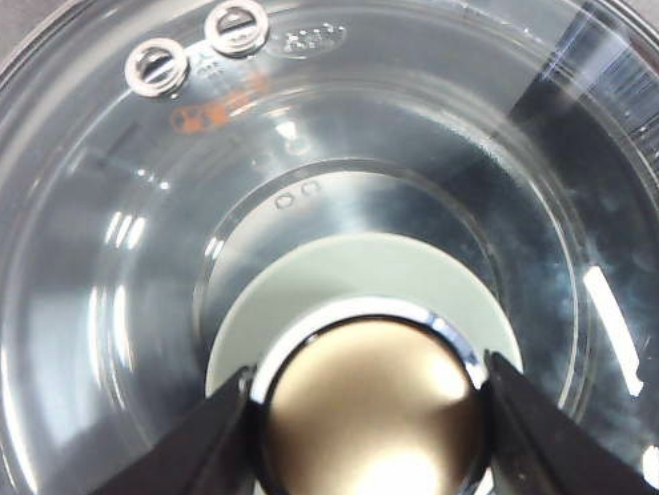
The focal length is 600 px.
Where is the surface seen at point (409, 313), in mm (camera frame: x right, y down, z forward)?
(15, 12, 111)

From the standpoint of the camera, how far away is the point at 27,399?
0.19 m

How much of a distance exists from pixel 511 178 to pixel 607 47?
0.08 meters

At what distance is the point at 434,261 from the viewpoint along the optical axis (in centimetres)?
14.1

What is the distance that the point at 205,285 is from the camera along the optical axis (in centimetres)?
26.8

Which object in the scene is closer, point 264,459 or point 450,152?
point 264,459

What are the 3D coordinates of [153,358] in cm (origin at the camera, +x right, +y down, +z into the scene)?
(-6.8, 4.3, 24.6)

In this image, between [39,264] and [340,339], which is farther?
[39,264]

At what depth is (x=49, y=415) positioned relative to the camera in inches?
7.64

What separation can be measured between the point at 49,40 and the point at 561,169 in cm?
16.1

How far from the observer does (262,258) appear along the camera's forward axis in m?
0.26

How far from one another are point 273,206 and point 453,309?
0.13 meters

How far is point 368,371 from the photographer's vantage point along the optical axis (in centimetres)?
10.7

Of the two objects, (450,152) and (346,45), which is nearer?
(346,45)

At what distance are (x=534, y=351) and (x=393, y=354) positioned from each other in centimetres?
15.7

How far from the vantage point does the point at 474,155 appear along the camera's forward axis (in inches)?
9.23

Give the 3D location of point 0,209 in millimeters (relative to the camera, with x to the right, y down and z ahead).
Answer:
(-86, -10, 168)

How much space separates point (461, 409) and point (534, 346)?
0.15 metres

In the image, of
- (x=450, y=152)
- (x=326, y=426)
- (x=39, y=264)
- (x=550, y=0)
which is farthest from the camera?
(x=450, y=152)

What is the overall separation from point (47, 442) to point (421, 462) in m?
0.15

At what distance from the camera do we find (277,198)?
9.90 inches

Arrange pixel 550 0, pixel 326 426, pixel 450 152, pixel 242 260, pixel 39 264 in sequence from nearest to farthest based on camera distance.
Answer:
pixel 326 426, pixel 550 0, pixel 39 264, pixel 450 152, pixel 242 260

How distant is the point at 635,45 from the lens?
16.2 centimetres
